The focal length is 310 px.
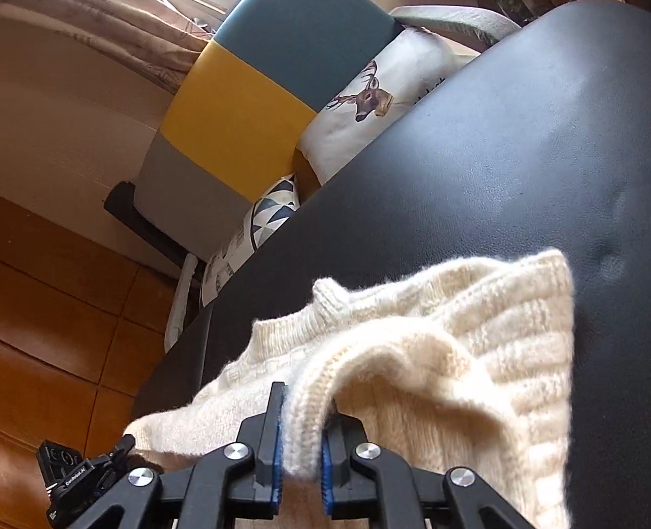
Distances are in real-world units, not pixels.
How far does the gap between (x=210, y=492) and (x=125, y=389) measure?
4.904ft

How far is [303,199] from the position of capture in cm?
94.1

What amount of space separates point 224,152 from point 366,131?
513 mm

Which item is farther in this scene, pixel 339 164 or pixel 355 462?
pixel 339 164

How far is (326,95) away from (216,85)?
0.338 m

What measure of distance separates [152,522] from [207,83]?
1032 millimetres

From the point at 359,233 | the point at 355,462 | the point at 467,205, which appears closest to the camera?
the point at 355,462

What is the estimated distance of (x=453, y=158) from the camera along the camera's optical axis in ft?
0.886

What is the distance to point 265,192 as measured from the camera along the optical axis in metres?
0.939

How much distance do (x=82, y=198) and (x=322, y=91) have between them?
4.295 feet

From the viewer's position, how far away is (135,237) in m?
1.461

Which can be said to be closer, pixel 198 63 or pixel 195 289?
pixel 198 63

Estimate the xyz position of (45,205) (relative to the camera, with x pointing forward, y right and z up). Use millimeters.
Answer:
(1169, -1525, 402)

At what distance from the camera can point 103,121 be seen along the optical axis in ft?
3.221

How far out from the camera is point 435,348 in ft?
0.401

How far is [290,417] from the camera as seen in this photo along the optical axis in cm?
9.0

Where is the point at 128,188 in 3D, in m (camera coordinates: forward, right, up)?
(1.175, -0.882, 0.378)

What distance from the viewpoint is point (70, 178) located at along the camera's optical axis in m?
1.115

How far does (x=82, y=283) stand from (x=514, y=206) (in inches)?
69.45

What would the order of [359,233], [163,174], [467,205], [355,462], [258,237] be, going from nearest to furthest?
1. [355,462]
2. [467,205]
3. [359,233]
4. [258,237]
5. [163,174]

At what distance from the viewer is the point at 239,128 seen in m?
0.883

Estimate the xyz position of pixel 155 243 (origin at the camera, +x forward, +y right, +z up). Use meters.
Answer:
(1.250, -0.761, 0.114)

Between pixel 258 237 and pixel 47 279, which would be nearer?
pixel 258 237
